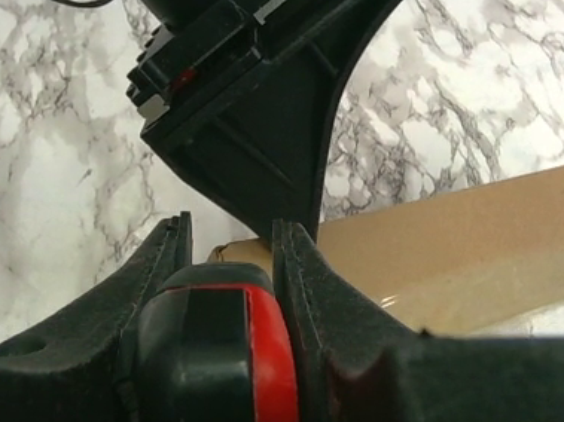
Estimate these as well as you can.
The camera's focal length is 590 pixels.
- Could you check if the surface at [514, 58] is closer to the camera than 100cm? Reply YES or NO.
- YES.
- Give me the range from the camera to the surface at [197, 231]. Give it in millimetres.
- Approximately 429mm.
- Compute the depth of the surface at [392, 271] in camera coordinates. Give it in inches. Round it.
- Approximately 10in.
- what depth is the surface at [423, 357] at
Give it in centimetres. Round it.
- Approximately 3cm.
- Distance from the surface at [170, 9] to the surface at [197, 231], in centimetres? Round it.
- Approximately 26cm.
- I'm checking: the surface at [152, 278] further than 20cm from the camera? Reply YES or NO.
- NO.
